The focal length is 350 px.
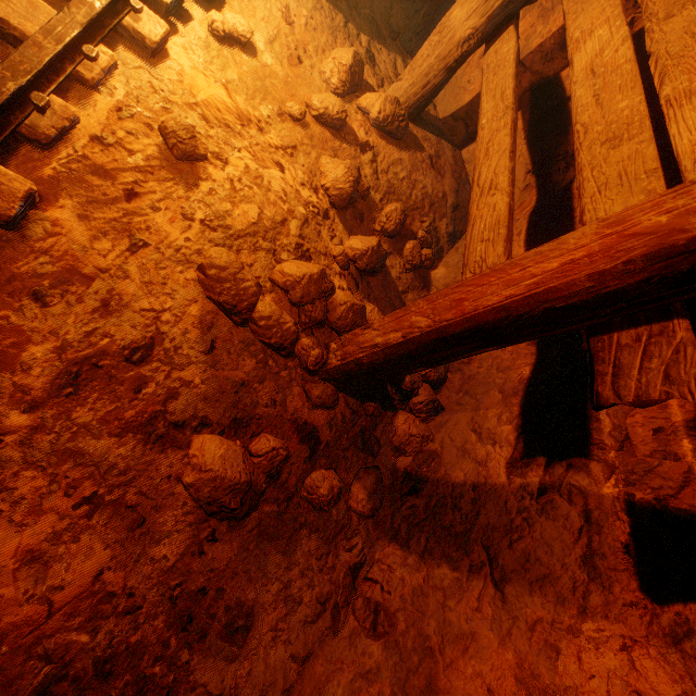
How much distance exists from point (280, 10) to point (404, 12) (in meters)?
1.96

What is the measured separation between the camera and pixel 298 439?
1827mm

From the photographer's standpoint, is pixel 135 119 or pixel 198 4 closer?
pixel 135 119

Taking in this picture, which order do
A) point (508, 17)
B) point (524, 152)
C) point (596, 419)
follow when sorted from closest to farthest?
point (596, 419) < point (508, 17) < point (524, 152)

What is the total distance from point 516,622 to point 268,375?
1431mm

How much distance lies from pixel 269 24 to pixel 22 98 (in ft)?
6.22

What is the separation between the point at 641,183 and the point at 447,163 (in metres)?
2.29

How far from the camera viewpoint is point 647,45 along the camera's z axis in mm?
1427

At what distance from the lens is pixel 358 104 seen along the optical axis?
109 inches

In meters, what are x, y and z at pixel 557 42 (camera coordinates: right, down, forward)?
(1.69, -2.46, 2.81)

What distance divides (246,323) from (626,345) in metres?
1.48

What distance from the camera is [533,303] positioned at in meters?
1.04

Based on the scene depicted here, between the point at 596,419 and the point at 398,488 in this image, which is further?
the point at 398,488

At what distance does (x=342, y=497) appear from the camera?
1.94 meters

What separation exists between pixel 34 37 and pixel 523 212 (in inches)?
115

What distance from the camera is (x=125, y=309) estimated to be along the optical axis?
1.50 meters

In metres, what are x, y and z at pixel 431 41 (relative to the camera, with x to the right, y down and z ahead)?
(0.64, -2.37, 2.70)

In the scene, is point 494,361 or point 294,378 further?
point 494,361

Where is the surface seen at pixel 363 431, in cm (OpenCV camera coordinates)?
(10, 51, 212)

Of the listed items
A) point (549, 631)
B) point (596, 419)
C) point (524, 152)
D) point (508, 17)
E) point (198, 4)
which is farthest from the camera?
point (524, 152)

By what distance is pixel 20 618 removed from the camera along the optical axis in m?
1.17

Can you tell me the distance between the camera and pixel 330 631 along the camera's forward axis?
5.23 ft

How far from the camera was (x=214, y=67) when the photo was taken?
2180 millimetres
